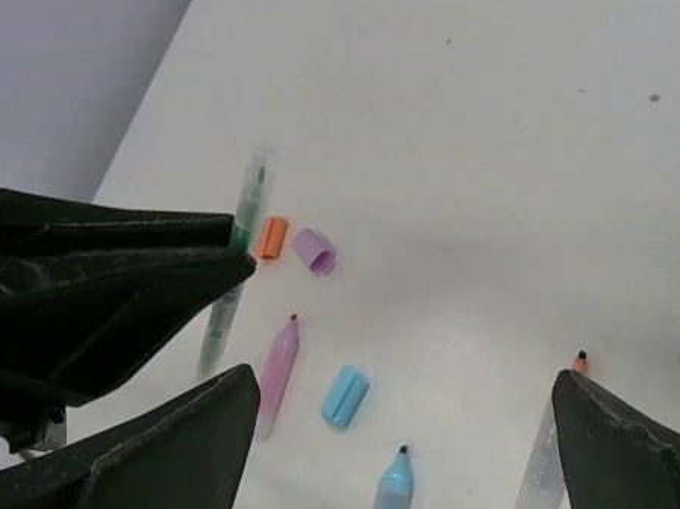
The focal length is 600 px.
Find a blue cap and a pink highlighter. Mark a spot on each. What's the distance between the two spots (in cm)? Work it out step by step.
Blue cap: at (347, 391), depth ≈ 43.8 cm
Pink highlighter: at (283, 350), depth ≈ 49.1 cm
Offset across the image ≈ 6.6 cm
Depth offset = 49.1 − 43.8 = 5.3 cm
Total distance = √(offset across the image² + depth offset²) = √(6.6² + 5.3²) = 8.5 cm
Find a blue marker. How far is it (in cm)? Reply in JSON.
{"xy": [391, 508], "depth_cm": 39.3}
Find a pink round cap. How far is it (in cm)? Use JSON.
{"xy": [311, 244], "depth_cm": 51.0}
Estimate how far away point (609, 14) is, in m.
0.440
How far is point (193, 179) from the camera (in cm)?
67.7
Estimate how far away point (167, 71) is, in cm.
80.1
